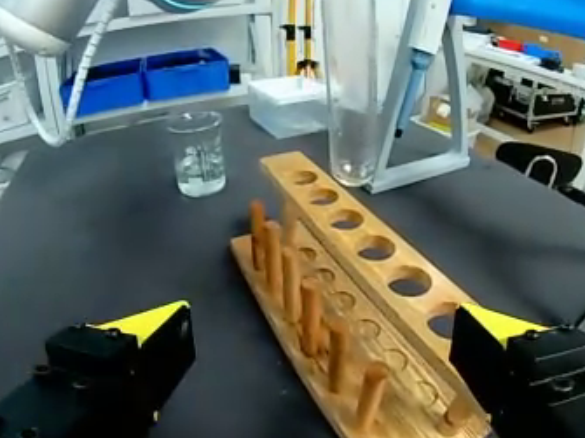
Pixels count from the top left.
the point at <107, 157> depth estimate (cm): 52
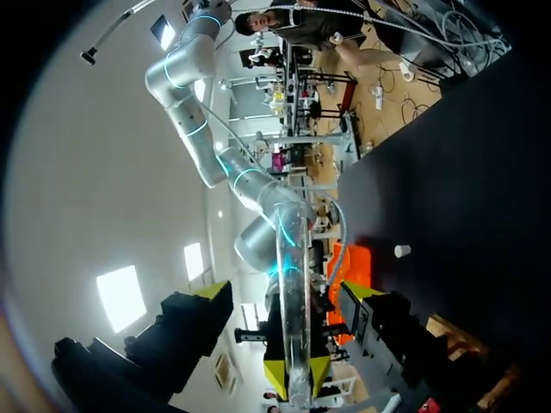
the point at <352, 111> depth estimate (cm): 195
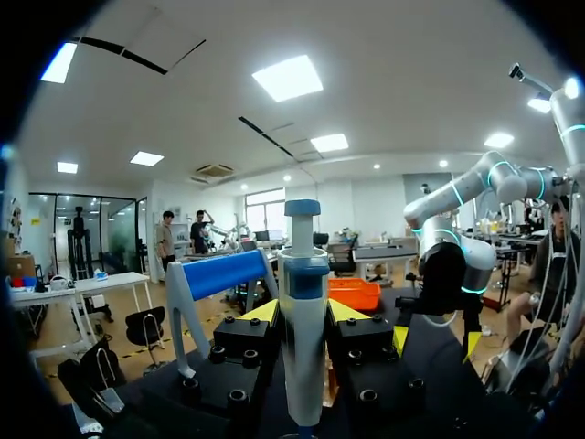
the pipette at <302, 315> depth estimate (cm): 8
